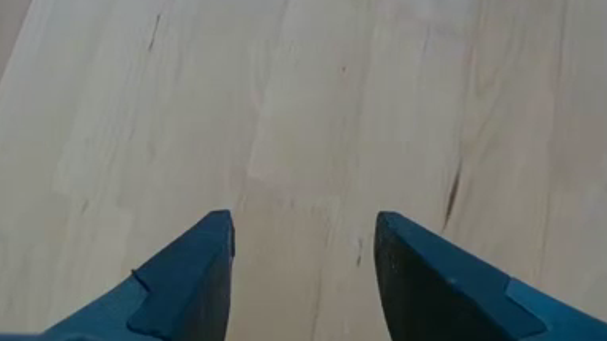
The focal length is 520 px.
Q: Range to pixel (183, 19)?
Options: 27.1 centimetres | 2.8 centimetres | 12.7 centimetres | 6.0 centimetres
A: 27.1 centimetres
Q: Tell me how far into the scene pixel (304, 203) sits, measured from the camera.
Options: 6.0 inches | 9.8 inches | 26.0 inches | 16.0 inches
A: 9.8 inches
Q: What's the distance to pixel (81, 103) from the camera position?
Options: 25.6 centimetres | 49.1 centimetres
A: 25.6 centimetres
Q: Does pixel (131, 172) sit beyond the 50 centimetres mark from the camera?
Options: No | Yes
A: No
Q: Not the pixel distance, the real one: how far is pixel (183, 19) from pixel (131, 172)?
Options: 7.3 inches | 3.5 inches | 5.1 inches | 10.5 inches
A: 3.5 inches
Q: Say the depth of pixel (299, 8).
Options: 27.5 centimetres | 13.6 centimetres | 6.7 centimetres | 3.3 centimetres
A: 27.5 centimetres
